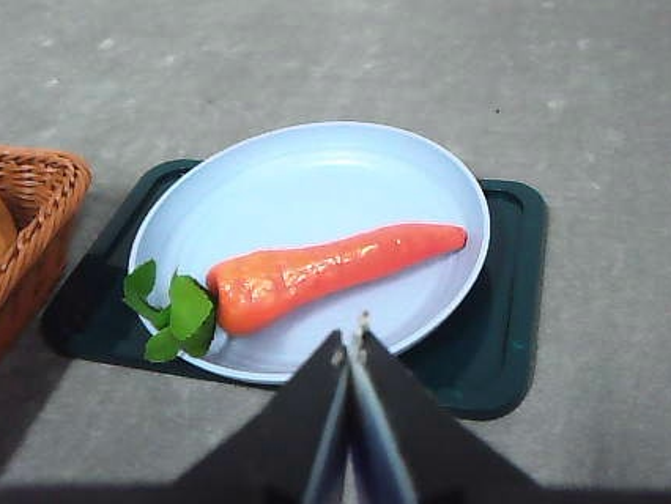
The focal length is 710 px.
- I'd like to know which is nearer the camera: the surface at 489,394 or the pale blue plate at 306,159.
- the surface at 489,394
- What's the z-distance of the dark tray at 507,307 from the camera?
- approx. 36.8 cm
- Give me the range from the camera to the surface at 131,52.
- approx. 64.6 cm
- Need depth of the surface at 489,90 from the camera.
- approx. 52.3 cm
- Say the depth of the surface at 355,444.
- approx. 11.7 cm
